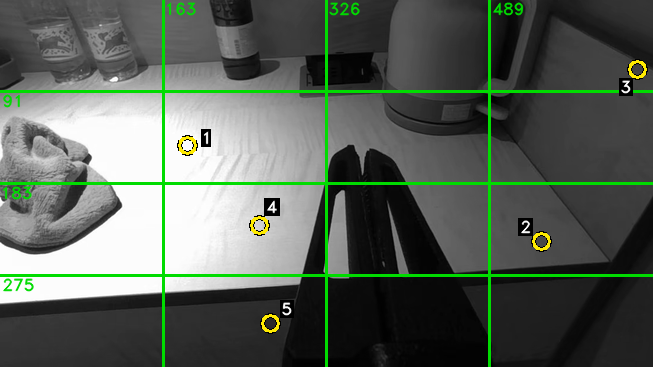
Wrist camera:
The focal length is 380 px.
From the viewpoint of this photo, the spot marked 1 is fifty-one centimetres away.
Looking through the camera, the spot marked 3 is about twenty-eight centimetres away.
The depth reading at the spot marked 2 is thirty-five centimetres.
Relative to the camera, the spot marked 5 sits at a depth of thirty-five centimetres.
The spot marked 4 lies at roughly thirty-eight centimetres from the camera.
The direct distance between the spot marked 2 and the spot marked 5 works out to twenty-six centimetres.
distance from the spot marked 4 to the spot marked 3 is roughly thirty-four centimetres
